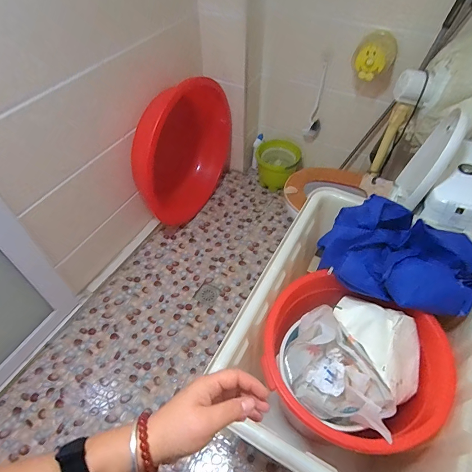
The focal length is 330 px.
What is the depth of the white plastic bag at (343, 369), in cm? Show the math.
Opposite edges: (299, 321), (391, 443)
True size ≈ 42.8 cm
Size in the image = sqrt((391 - 299)^2 + (443 - 321)^2) = 153 px
Distance = focal length * true size / size in the image = 330 * 42.8 / 153 = 92.3 cm
